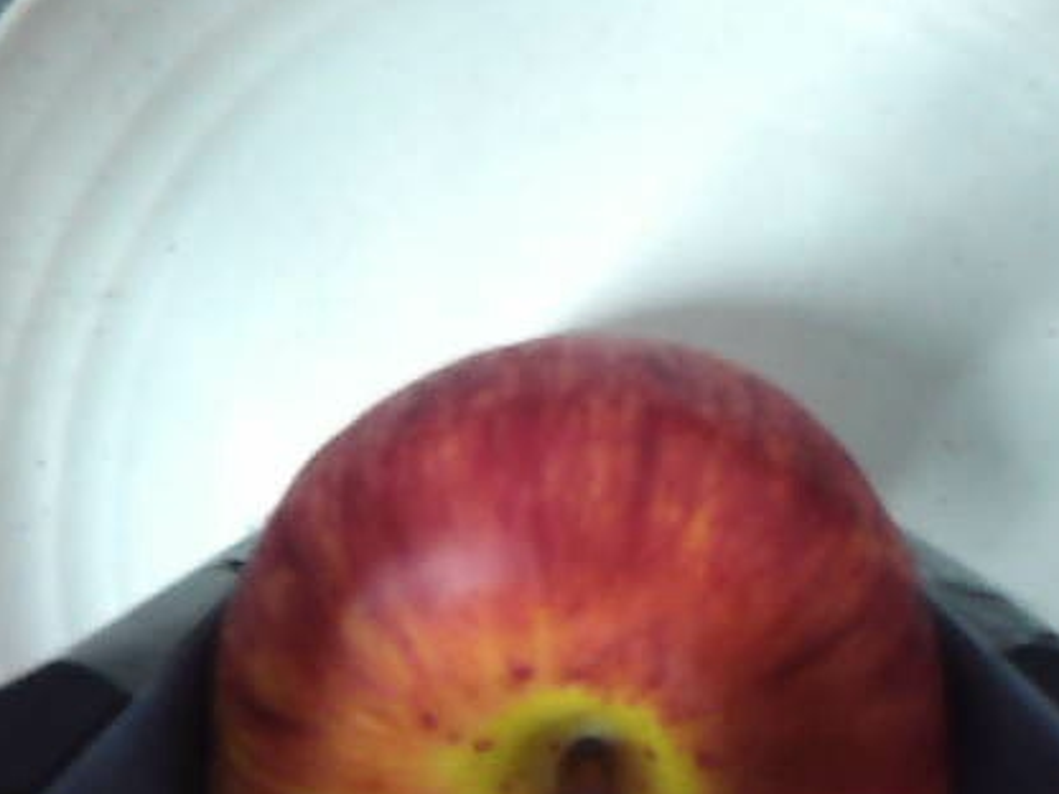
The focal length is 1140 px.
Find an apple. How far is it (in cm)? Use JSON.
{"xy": [586, 599], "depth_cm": 8.3}
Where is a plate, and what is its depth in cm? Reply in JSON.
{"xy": [874, 64], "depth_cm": 14.0}
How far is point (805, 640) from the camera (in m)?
0.086
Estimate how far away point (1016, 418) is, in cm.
14.1
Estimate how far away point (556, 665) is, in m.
0.083
